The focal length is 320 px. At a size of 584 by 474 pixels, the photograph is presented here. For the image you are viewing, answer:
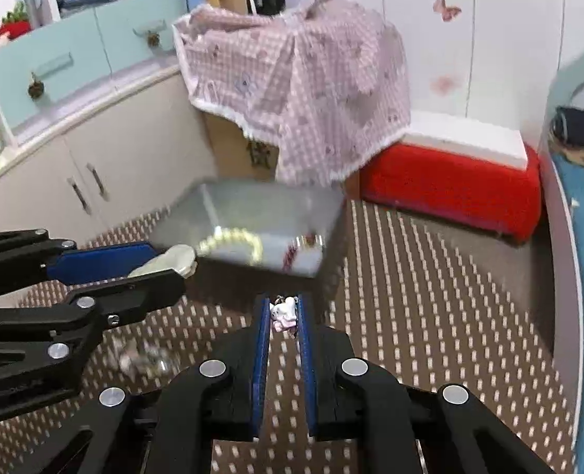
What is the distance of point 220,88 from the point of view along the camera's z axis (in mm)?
909

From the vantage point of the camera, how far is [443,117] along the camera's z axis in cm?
126.5

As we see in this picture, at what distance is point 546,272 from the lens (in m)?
1.024

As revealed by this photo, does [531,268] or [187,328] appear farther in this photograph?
[531,268]

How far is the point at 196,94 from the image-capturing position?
0.934 m

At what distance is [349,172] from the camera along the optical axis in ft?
3.410

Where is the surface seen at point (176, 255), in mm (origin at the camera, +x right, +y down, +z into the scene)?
(-58, 10, 155)

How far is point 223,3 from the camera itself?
95.7cm

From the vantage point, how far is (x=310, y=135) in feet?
2.687

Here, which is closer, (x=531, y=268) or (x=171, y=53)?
(x=171, y=53)

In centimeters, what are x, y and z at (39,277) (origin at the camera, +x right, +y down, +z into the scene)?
(-13.0, 2.2, 12.9)

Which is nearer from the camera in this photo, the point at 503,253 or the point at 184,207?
the point at 184,207

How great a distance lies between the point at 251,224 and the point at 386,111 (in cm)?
102.3

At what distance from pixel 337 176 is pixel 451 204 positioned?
1.846 ft

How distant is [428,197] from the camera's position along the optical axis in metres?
1.242

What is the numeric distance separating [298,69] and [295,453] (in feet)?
2.607

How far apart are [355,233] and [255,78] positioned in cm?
67.0

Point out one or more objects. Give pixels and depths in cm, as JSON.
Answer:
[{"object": "tin", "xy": [208, 216], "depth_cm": 32.4}, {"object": "red bench", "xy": [449, 185], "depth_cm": 115.8}, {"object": "pendant", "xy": [172, 261], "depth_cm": 15.2}, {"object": "small pink-and-white charm", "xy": [284, 316], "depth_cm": 12.9}]
